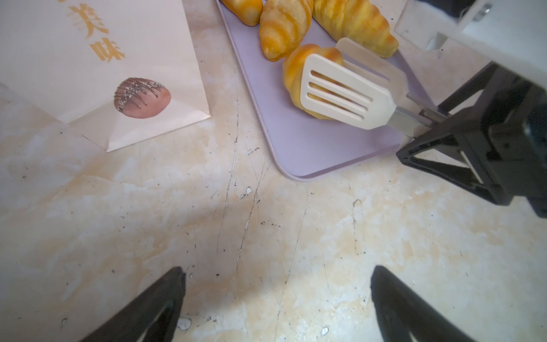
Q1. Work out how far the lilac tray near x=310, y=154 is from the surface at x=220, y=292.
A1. Just about 16.3 centimetres.

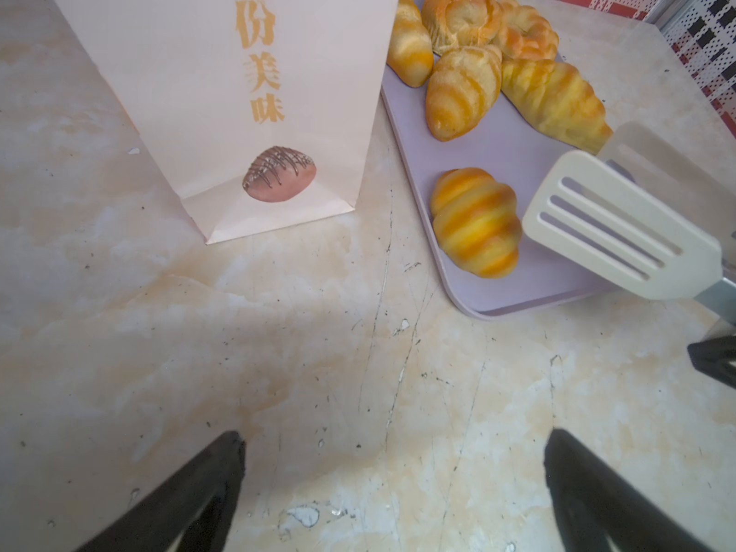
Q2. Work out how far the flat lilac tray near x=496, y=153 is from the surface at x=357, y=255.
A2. Just about 18.5 centimetres.

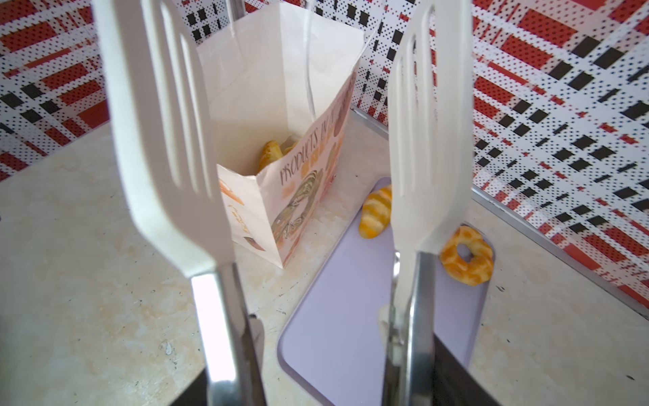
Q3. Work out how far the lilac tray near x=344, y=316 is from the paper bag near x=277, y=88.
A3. Just about 35.2 centimetres.

